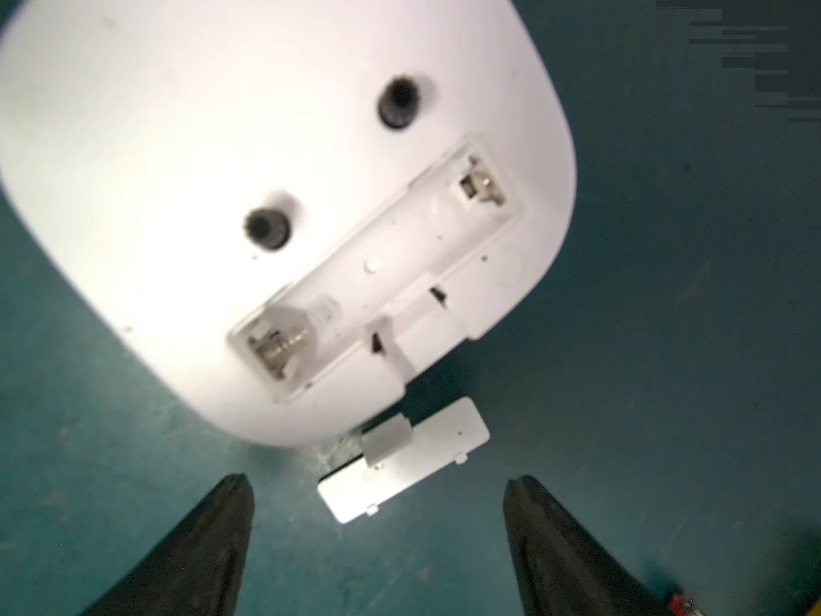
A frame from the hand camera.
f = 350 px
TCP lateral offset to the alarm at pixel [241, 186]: Left 27 mm.
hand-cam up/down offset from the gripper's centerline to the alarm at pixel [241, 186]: Up 76 mm.
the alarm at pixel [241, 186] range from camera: 73 mm.
